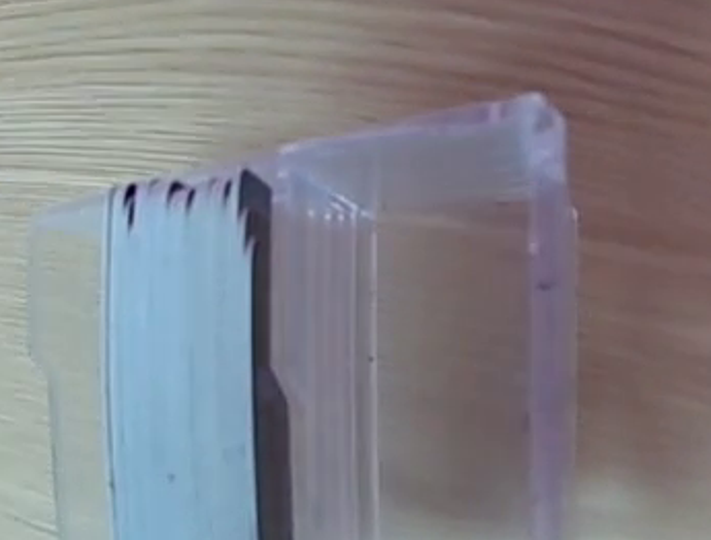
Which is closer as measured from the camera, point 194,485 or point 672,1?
point 194,485

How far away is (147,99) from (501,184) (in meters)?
0.09

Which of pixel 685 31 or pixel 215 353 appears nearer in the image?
pixel 215 353

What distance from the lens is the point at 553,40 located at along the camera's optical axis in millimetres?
163

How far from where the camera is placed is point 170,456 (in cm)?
9.7

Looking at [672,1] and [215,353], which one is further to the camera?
[672,1]

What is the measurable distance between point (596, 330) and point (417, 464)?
0.05 metres

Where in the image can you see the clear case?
(365,458)

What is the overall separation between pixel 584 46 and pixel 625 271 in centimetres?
4.5

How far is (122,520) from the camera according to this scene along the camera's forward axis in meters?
0.10

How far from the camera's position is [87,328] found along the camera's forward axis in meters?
0.21

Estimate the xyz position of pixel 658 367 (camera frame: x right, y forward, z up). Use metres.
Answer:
(0.057, 0.156, -0.018)

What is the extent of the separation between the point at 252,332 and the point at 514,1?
10.3 cm

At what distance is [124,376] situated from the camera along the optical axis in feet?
0.33

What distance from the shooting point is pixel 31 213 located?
218mm

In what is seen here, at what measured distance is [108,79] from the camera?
8.16 inches

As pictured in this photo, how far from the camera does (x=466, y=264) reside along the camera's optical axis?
0.560ft

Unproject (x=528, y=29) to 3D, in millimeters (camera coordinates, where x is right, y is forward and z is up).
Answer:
(33, 165, 48)
